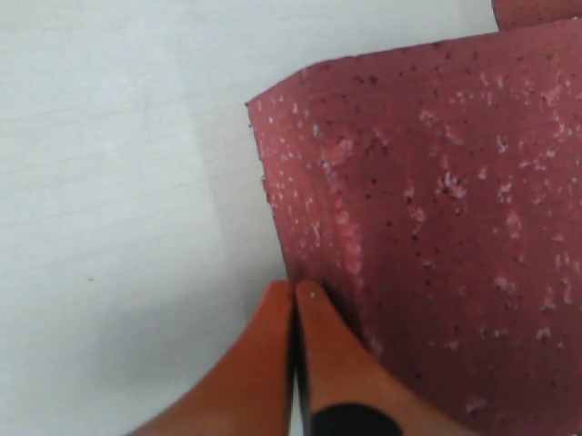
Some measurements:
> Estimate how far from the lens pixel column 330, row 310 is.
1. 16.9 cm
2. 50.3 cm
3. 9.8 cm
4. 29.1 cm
3. 9.8 cm
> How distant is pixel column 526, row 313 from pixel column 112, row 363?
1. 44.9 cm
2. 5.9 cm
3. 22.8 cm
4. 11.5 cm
4. 11.5 cm
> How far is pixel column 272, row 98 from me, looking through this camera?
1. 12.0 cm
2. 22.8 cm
1. 12.0 cm
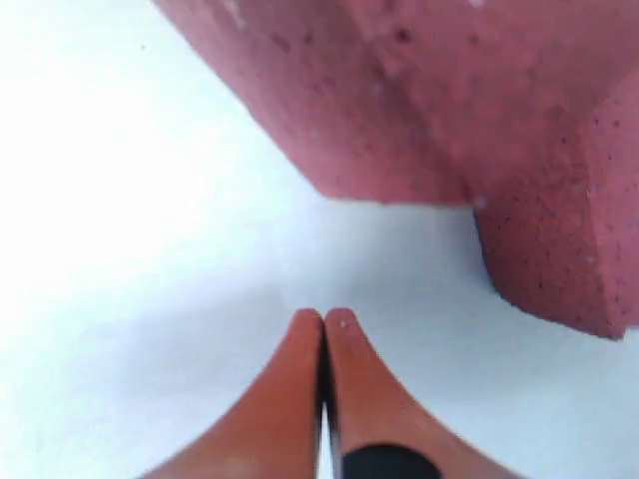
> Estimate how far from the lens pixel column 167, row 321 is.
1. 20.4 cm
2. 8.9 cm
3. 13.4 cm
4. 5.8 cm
3. 13.4 cm
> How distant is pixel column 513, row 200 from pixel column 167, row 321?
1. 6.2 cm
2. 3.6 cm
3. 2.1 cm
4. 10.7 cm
4. 10.7 cm
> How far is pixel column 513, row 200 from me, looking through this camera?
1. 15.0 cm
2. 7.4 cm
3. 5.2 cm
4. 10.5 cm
1. 15.0 cm
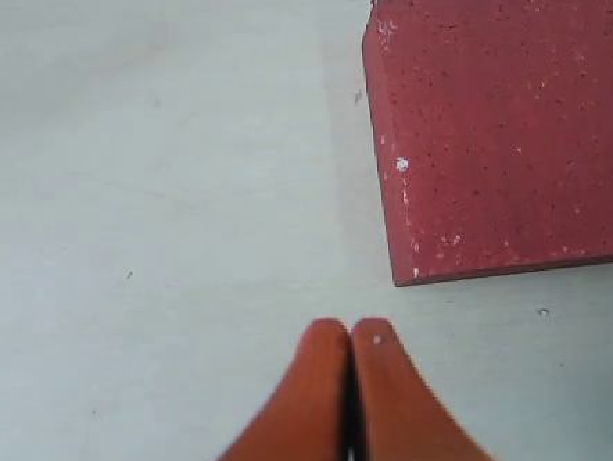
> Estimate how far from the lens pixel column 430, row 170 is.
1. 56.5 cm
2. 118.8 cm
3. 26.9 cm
3. 26.9 cm
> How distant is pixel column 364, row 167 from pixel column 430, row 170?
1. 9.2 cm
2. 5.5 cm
2. 5.5 cm
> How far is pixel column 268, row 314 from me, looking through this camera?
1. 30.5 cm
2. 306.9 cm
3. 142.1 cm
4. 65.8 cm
1. 30.5 cm
